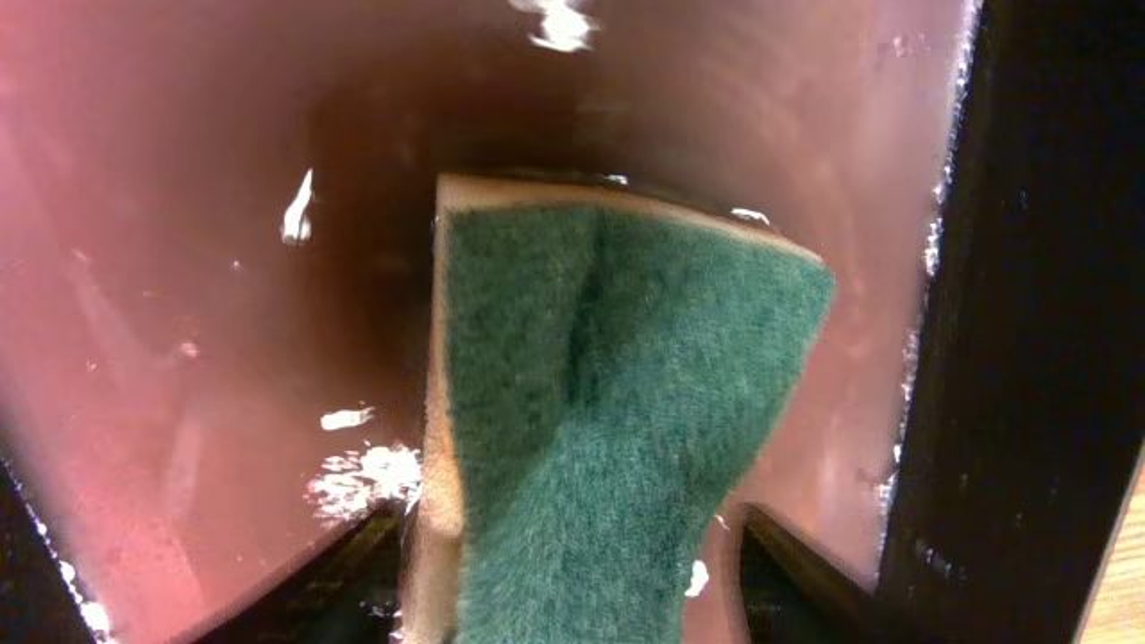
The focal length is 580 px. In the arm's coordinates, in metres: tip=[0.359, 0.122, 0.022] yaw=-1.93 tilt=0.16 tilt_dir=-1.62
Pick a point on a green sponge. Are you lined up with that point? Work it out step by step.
Green sponge: pixel (630, 319)
Where the gripper would land: (566, 532)
Gap right in the picture ≈ 0.010 m
Gap up in the picture ≈ 0.035 m
Picture right, in the arm's axes = (cos(yaw), sin(yaw)) = (cos(-1.93), sin(-1.93)) = (-0.352, -0.936)
Picture up, in the arm's axes = (-sin(yaw), cos(yaw)) = (0.936, -0.352)
Move = gap right · picture right + gap up · picture up = 0.010 · (-0.352, -0.936) + 0.035 · (0.936, -0.352) = (0.029, -0.022) m
New position = tip + move = (0.359, 0.122) + (0.029, -0.022) = (0.388, 0.100) m
Length of the move = √(0.029² + (-0.022)²) = 0.036 m
Lined up (within 0.02 m)? 0.036 ≥ 0.02, so no
